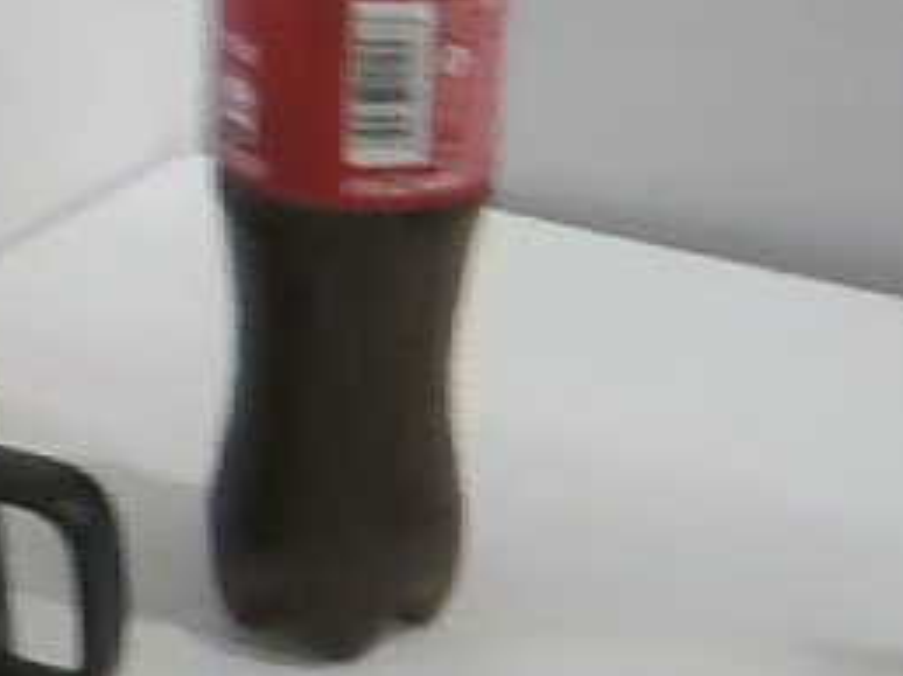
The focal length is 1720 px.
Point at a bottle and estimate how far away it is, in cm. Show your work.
Pixel: (358, 36)
Opposite edges: (227, 224), (472, 223)
Apparent size = sqrt((472 - 227)^2 + (224 - 223)^2) = 245 px
Physical size: about 5.2 cm
Depth = focal length * physical size / apparent size = 1720 * 5.2 / 245 = 36.5 cm
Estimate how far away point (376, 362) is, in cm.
37.4
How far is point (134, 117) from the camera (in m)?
0.671
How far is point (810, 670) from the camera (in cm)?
8.5
